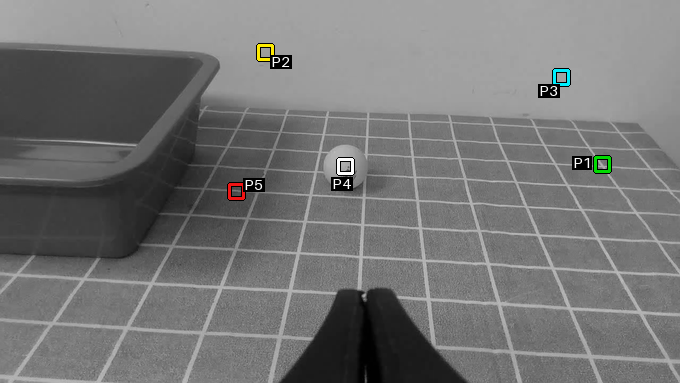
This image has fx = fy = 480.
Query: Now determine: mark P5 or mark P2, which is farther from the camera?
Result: That would be mark P2.
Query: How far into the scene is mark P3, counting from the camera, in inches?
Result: Around 22.2 inches.
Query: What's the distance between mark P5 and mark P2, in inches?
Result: About 7.9 inches.
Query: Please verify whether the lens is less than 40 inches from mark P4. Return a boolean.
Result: true
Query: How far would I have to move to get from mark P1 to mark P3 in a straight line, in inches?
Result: ~4.7 inches
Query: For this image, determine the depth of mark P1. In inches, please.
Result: That's 20.1 inches.
